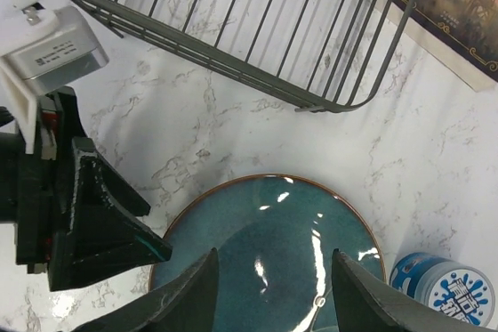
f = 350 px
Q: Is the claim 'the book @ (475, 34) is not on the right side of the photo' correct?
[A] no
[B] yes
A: [A]
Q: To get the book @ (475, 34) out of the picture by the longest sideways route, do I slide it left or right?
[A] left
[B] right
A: [A]
